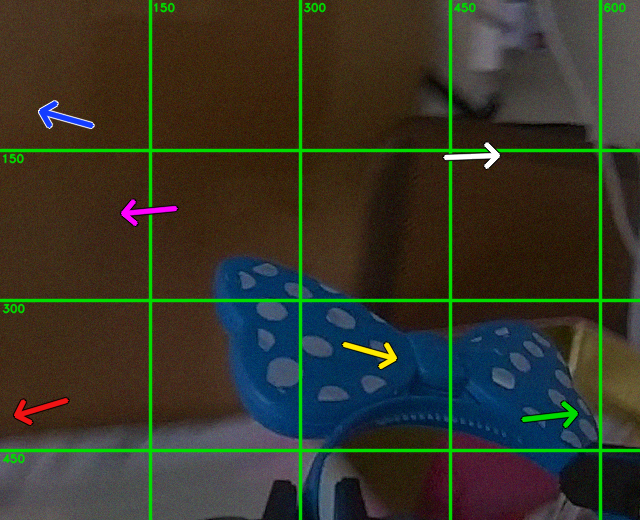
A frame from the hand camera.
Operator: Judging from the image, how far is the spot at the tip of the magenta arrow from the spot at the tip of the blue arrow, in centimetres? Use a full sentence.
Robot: Measured point to point, the spot at the tip of the magenta arrow and the spot at the tip of the blue arrow are 9.7 cm apart.
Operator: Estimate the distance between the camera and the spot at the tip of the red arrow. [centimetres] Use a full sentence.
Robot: The spot at the tip of the red arrow sits 43.3 cm from the camera.
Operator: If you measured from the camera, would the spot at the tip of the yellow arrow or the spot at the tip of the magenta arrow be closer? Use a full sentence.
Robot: Comparing how far the spot at the tip of the yellow arrow and the spot at the tip of the magenta arrow are from the camera, the nearer is the spot at the tip of the yellow arrow.
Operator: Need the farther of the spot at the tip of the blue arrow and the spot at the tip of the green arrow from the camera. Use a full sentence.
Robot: Depth comparison of the spot at the tip of the blue arrow and the spot at the tip of the green arrow: the farther is the spot at the tip of the blue arrow.
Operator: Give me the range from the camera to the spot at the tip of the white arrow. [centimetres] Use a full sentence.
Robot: The z-distance from the camera to the spot at the tip of the white arrow is 53.4 cm.
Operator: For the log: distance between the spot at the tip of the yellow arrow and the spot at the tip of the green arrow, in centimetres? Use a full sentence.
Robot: The spot at the tip of the yellow arrow and the spot at the tip of the green arrow sit about 7.7 cm from each other.
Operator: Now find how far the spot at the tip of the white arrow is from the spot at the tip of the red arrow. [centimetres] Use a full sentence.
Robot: The segment joining the spot at the tip of the red arrow and the spot at the tip of the white arrow has a length of 46.4 cm.
